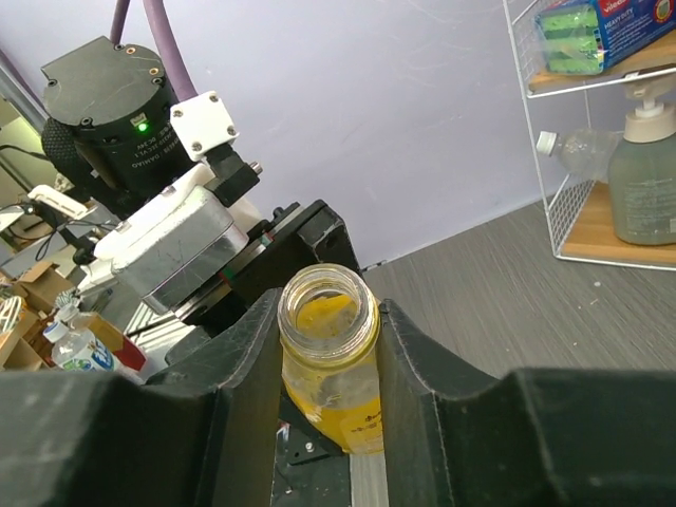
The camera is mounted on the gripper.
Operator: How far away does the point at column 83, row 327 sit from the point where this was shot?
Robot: Approximately 71.3 cm.
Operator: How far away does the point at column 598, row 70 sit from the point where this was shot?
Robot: Approximately 38.5 cm.
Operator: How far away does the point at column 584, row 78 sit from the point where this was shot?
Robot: Approximately 40.4 cm.
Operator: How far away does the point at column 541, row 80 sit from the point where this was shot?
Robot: Approximately 44.0 cm.
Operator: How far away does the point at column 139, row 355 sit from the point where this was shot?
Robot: Approximately 81.3 cm.
